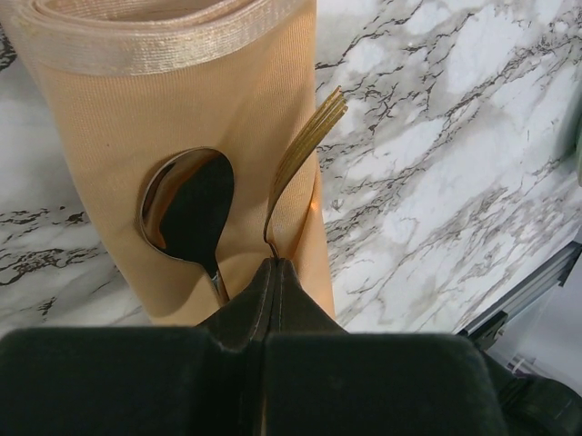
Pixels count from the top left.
The 3D distance between the gold fork @ (x=305, y=150) and the spoon @ (x=186, y=209) comes to 4.5cm.
Between the gold fork @ (x=305, y=150) and point (x=321, y=221), the one that comes first in depth is the gold fork @ (x=305, y=150).
In this image, the depth of the spoon @ (x=186, y=209) is roughly 11.8cm.
The scene depth at point (x=568, y=31) is 24.2cm.
